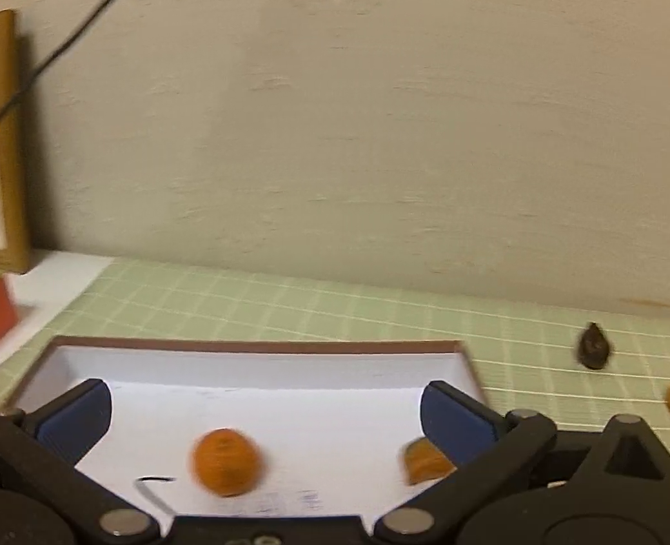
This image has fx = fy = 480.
The distance from the camera to the orange fruit at pixel 227,462 is 26.5 centimeters.
Seen from the camera, the shallow white box at pixel 280,381 lies at a depth of 36.5 centimeters.
A string stretched from the spot at pixel 558,411 to the shallow white box at pixel 280,381 would measure 22.6 centimeters.
The vector from the orange fruit at pixel 227,462 to the dark fruit at pixel 594,347 has a length of 32.5 centimeters.
Relative to the camera, the dark fruit at pixel 594,347 sits at a depth of 38.6 centimeters.
Of the spot at pixel 411,267 and the spot at pixel 561,109, the camera is farther from the spot at pixel 411,267.
The spot at pixel 627,15 lies at roughly 35.7 centimeters from the camera.
The difference in camera distance, the spot at pixel 546,183 minus the spot at pixel 558,411, is 10.6 centimeters.
